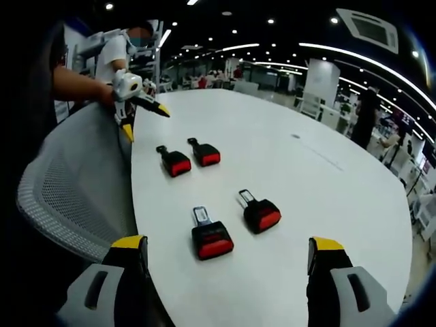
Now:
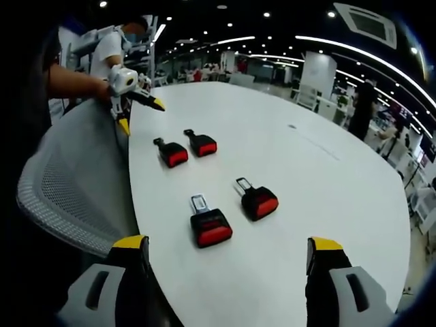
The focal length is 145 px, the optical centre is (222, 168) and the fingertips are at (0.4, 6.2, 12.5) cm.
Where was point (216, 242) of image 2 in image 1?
[217, 255]
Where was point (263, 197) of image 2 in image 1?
[266, 210]
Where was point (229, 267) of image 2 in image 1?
[230, 280]
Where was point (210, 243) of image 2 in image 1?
[211, 256]
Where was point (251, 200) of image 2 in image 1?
[254, 213]
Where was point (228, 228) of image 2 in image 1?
[229, 241]
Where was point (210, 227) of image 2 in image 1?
[212, 240]
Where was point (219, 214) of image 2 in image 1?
[220, 226]
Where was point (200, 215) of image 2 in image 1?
[202, 228]
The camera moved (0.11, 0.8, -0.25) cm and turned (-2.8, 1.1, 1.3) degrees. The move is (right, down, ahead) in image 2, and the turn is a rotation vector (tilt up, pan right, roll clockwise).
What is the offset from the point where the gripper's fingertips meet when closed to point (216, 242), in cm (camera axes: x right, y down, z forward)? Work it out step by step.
Same point in image 1: (217, 255)
Lens distortion: too large to triangulate
Estimated depth ≈ 18.4 cm
Right of the camera ≈ -0.9 cm
Down from the camera ≈ 10.4 cm
From the fingertips = (right, down, depth) - fingertips = (-0.9, 10.4, 18.4) - (0.4, 6.2, 12.5) = (-1.3, 4.2, 5.9) cm
Would the fingertips close on that exact spot? no
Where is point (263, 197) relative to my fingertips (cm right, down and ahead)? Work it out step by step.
Same point in image 1: (266, 210)
Lens distortion: small
With the camera's turn undone = (266, 210) rotated by (2.8, -1.1, -1.3) degrees = (263, 201)
Parallax in y = 201 - 197 = 4 px, too small to triangulate
Estimated depth ≈ 22.2 cm
Right of the camera ≈ 6.6 cm
Down from the camera ≈ 4.5 cm
From the fingertips = (right, down, depth) - fingertips = (6.6, 4.5, 22.2) - (0.4, 6.2, 12.5) = (6.2, -1.7, 9.7) cm
Would the fingertips close on that exact spot? no
